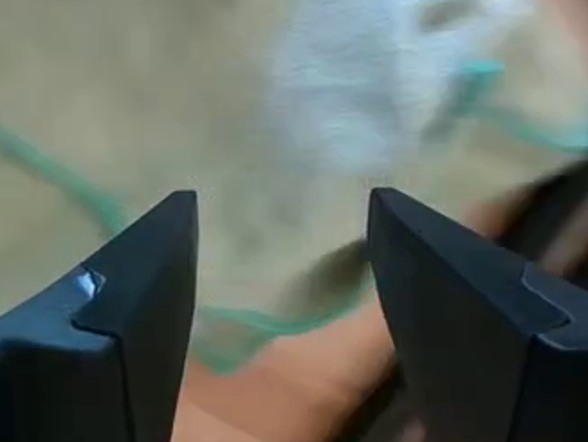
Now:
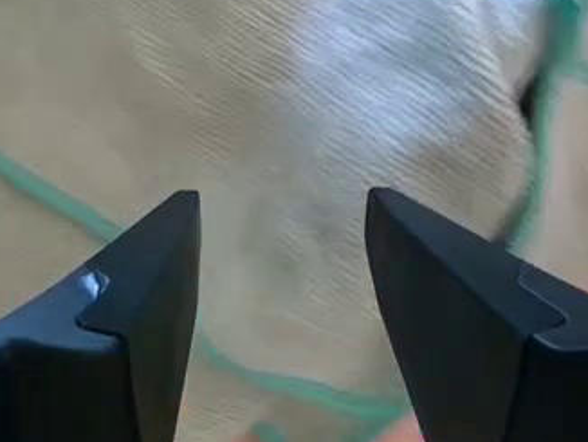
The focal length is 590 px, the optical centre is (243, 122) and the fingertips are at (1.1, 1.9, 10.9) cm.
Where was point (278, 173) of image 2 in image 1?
[249, 166]
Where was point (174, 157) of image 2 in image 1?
[158, 142]
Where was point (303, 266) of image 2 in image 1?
[262, 239]
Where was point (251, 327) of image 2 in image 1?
[213, 280]
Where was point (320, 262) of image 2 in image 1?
[275, 237]
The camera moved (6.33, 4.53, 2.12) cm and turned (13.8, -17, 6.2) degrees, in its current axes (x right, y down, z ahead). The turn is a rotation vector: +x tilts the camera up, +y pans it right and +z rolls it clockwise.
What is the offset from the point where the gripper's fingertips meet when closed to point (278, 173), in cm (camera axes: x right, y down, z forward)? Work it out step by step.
Match in image 1: (249, 166)
Lens distortion: small
Without the rotation = (249, 166) rotated by (-13.8, 17, -6.2) degrees = (449, 310)
Shift in x = 449 − 278 = 171 px
Pixels from centre = 449 − 243 = 206 px
Depth = (focal length × move right − pixels from centre × move ahead) ÷ shift = (590 × 6.33 − 206 × 2.12) ÷ 171 = (3734.7 − 436.72) ÷ 171 = 3297.98 ÷ 171 = 19.3 cm
Right of the camera = (x − centre x) × depth ÷ focal length = (278 − 243) × 19.3 ÷ 590 = 1.1 cm
Down from the camera = (y − centre y) × depth ÷ focal length = (173 − 122) × 19.3 ÷ 590 = 1.7 cm
From the fingertips = (right, down, depth) − fingertips = (1.1, 1.7, 19.3) − (1.1, 1.9, 10.9) = (0.0, -0.2, 8.4) cm
Between the fingers? no
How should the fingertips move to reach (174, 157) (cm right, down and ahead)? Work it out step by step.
Match in image 1: (158, 142)
Lens distortion: small
Without the rotation = (158, 142) rotated by (-13.8, 17, -6.2) degrees = (346, 289)
Shift in x = 346 − 174 = 172 px
Pixels from centre = 346 − 243 = 103 px
Depth = (focal length × move right − pixels from centre × move ahead) ÷ shift = (590 × 6.33 − 103 × 2.12) ÷ 172 = (3734.7 − 218.36) ÷ 172 = 3516.34 ÷ 172 = 20.4 cm
Right of the camera = (x − centre x) × depth ÷ focal length = (174 − 243) × 20.4 ÷ 590 = -2.4 cm
Down from the camera = (y − centre y) × depth ÷ focal length = (157 − 122) × 20.4 ÷ 590 = 1.2 cm
From the fingertips = (right, down, depth) − fingertips = (-2.4, 1.2, 20.4) − (1.1, 1.9, 10.9) = (-3.5, -0.7, 9.5) cm
Between the fingers? no
